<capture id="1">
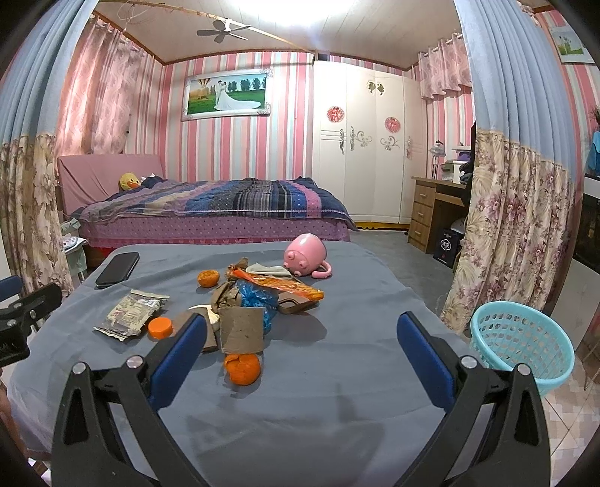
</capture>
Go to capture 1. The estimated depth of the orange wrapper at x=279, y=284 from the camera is 33.8 centimetres.
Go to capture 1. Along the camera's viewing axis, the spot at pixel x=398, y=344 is 27.9 centimetres out.
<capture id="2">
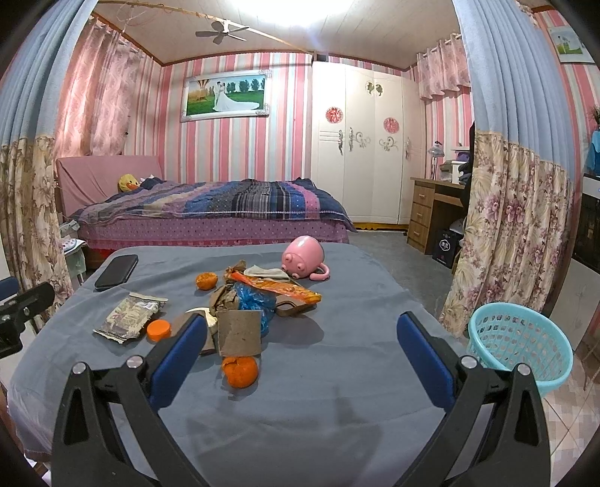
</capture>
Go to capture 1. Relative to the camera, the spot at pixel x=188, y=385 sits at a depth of 20.2 centimetres.
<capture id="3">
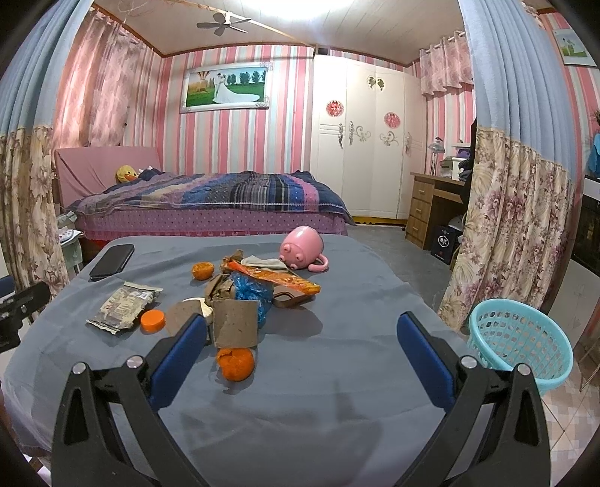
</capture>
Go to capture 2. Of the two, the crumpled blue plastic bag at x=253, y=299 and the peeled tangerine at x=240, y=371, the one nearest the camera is the peeled tangerine.
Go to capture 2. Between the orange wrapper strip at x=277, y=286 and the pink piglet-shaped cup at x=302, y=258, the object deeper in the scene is the pink piglet-shaped cup.
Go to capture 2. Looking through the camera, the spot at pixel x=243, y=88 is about 270.5 centimetres away.
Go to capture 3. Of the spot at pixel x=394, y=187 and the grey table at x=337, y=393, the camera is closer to the grey table at x=337, y=393.
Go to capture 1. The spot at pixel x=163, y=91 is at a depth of 253.2 centimetres.
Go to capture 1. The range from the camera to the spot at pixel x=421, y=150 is 262.0 centimetres.
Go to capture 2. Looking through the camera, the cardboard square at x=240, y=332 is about 24.3 centimetres away.
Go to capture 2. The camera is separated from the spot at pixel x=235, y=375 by 21.3 centimetres.
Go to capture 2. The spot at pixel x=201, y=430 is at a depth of 15.5 centimetres.
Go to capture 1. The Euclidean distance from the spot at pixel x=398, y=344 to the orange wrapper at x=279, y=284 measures 19.3 centimetres.
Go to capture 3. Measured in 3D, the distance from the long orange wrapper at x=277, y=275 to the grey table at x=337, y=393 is 19.0 centimetres.
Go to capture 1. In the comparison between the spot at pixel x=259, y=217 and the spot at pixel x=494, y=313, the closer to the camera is the spot at pixel x=494, y=313.
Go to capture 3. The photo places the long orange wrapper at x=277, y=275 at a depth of 34.1 centimetres.
